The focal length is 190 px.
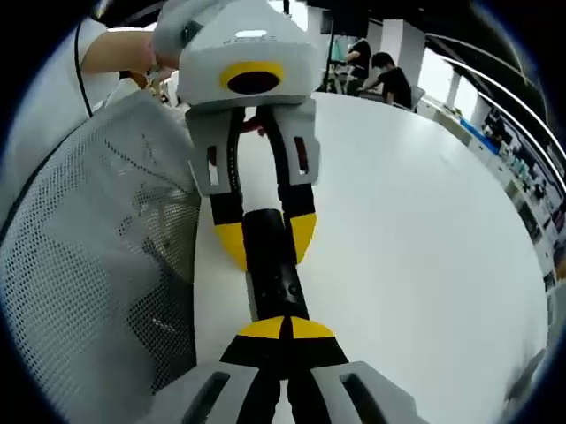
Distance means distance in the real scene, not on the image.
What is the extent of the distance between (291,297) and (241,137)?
286 mm

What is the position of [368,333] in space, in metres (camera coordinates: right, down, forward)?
(0.072, 0.092, 0.129)

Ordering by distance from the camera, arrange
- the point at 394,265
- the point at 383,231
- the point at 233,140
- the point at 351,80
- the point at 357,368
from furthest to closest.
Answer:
the point at 351,80, the point at 383,231, the point at 394,265, the point at 233,140, the point at 357,368

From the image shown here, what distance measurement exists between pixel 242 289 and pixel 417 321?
0.566ft

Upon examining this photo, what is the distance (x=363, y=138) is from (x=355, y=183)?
175mm

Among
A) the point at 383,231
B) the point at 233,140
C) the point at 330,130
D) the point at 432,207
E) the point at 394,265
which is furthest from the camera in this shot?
the point at 330,130

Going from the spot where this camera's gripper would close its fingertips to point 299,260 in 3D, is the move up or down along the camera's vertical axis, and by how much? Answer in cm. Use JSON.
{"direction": "up", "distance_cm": 2.6}

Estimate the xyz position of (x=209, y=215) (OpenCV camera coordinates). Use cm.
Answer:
(-8.2, -1.1, 19.3)

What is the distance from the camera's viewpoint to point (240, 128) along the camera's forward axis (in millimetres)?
128

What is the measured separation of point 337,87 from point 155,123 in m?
2.110

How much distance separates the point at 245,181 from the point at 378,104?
0.740 meters

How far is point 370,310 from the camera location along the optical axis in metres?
0.142

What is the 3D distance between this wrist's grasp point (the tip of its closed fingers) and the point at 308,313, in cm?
1.6

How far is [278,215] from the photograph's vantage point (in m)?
0.179

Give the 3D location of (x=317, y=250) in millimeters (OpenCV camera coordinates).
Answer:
(31, 23, 176)

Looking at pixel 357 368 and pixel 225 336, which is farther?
pixel 225 336

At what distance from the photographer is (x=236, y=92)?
0.070 metres

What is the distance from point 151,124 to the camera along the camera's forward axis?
0.549 feet

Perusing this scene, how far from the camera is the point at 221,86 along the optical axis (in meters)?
0.064

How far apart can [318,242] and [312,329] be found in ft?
0.344

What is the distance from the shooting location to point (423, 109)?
1.784 meters

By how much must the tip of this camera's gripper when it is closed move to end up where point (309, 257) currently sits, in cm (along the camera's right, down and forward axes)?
(1.2, -2.6, 4.3)

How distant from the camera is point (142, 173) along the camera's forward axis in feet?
0.540

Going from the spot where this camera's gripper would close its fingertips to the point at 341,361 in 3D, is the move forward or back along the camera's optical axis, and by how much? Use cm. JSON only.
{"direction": "back", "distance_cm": 7.3}

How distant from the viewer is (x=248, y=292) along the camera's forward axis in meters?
0.147

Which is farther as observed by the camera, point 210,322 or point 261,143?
point 261,143

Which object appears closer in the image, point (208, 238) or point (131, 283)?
point (131, 283)
